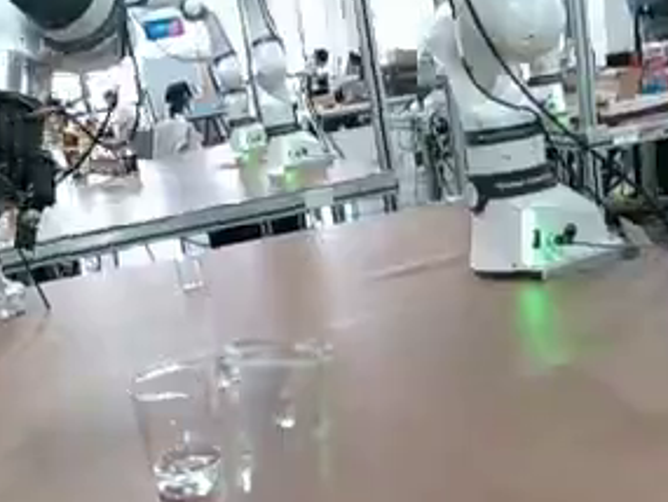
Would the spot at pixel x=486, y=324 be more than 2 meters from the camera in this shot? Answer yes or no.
no
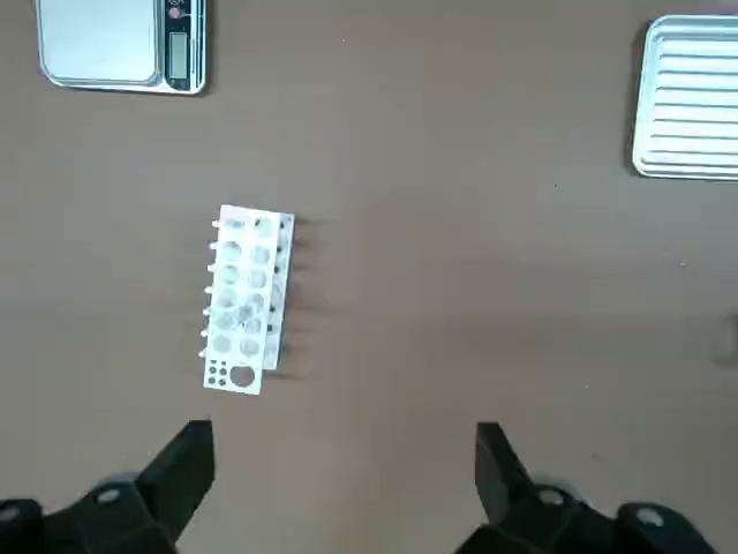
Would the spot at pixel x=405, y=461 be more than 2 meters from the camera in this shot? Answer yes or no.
no
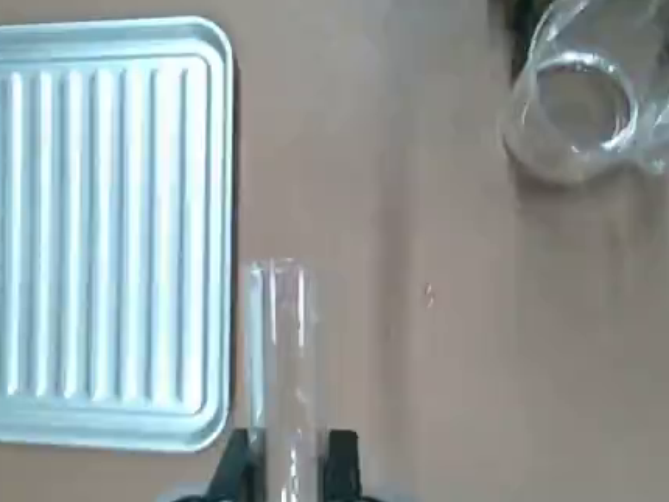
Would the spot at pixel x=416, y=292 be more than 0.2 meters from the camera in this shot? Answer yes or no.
yes
